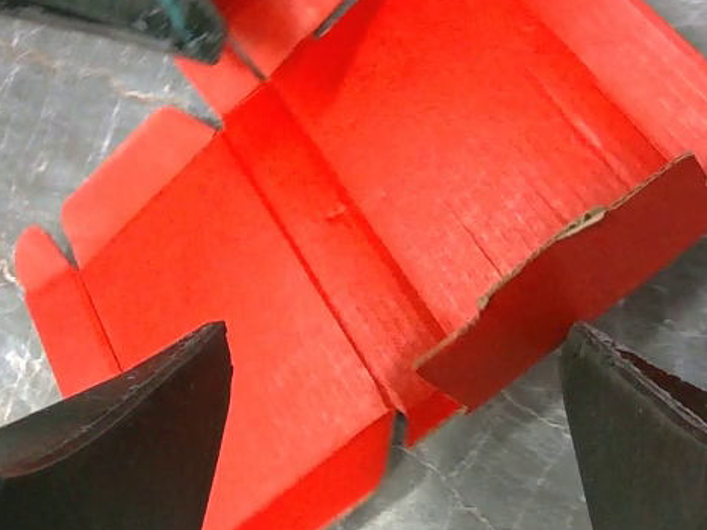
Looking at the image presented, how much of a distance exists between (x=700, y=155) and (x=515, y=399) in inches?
3.11

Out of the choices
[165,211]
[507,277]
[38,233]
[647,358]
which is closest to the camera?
[507,277]

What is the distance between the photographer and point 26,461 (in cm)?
7.6

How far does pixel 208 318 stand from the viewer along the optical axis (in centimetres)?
22.2

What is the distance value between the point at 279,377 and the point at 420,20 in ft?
0.39

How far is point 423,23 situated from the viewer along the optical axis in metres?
0.20

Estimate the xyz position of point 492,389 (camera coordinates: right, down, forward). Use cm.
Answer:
(3.5, 3.1, 16.2)

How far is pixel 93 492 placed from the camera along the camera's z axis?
8.5 cm

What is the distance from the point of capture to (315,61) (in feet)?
0.72

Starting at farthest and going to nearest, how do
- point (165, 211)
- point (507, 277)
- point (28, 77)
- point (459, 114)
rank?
1. point (28, 77)
2. point (165, 211)
3. point (459, 114)
4. point (507, 277)

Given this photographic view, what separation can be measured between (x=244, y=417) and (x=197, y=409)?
0.278ft

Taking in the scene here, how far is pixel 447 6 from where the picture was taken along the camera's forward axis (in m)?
0.20

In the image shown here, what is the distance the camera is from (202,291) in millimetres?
226

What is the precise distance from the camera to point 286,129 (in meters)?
0.22

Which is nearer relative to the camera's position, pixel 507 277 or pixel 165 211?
pixel 507 277

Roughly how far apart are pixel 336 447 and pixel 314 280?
2.01 inches

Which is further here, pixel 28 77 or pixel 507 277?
pixel 28 77

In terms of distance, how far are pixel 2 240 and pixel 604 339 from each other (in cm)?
25.7

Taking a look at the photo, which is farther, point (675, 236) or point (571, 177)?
point (571, 177)

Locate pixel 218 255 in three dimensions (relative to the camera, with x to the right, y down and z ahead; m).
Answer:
(-0.045, -0.003, 0.226)

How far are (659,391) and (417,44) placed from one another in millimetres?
141

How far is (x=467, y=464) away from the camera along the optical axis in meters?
0.18

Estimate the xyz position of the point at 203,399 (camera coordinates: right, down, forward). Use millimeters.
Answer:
(-29, 26, 129)
